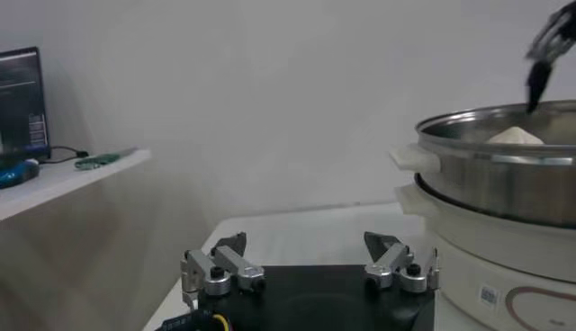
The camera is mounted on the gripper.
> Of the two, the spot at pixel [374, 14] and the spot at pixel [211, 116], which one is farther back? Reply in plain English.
The spot at pixel [211, 116] is the farther one.
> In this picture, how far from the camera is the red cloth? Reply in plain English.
I can't see the red cloth here.
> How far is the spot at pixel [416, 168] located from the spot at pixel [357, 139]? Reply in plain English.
Around 34.1 centimetres.
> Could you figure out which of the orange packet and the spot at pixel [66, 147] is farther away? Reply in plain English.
I can't find the orange packet in this picture.
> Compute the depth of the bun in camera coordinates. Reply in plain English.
That's 39.6 centimetres.
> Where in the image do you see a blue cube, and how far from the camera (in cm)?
I can't answer that: there isn't a blue cube in the photo.
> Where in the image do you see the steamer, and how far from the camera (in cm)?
[503, 190], 27.4 centimetres
